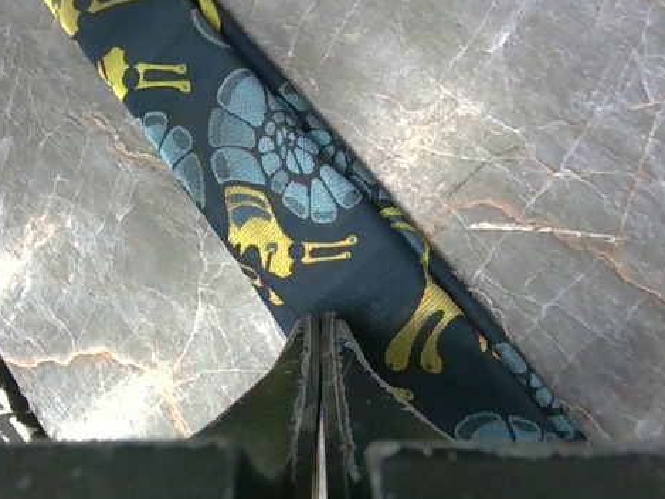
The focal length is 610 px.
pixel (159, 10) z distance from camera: 16 cm
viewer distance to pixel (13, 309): 20 cm
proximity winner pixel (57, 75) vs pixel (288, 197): pixel (288, 197)
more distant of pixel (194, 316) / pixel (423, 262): pixel (194, 316)
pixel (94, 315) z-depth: 19 cm
